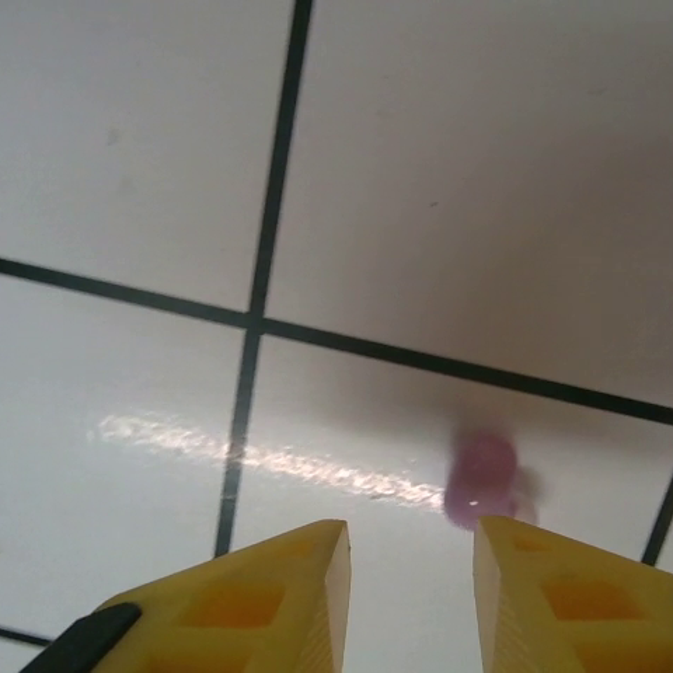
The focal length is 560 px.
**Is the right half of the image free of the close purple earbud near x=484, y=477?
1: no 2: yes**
1: no

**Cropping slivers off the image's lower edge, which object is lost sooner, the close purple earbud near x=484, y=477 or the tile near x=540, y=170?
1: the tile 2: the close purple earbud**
2: the close purple earbud

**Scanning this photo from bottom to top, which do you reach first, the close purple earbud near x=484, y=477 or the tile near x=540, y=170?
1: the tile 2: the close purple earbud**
2: the close purple earbud

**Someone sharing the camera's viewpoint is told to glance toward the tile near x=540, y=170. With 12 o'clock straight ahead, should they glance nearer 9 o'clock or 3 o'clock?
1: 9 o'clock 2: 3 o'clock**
2: 3 o'clock

